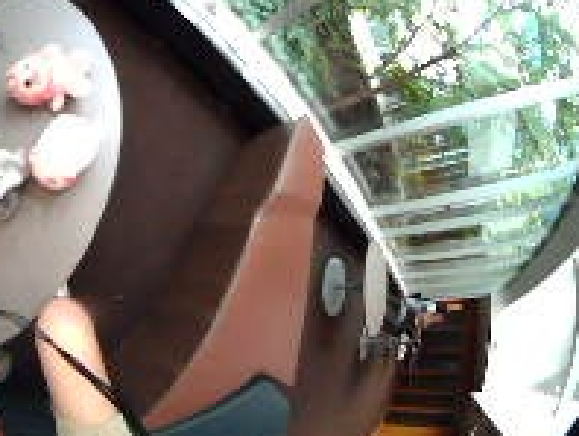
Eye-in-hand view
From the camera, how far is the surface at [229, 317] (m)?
Approx. 0.666 m

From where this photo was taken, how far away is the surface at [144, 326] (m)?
Approx. 0.750 m

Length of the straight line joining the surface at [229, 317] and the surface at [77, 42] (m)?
Approx. 0.910 m

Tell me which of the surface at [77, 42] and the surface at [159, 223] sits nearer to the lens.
The surface at [77, 42]

